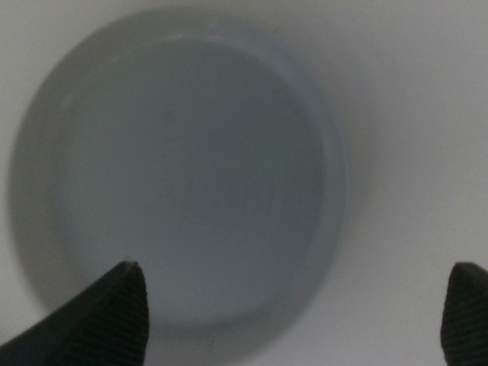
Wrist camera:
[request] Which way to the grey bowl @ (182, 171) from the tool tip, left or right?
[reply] Left.
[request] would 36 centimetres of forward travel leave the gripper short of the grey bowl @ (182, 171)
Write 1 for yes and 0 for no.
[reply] 0
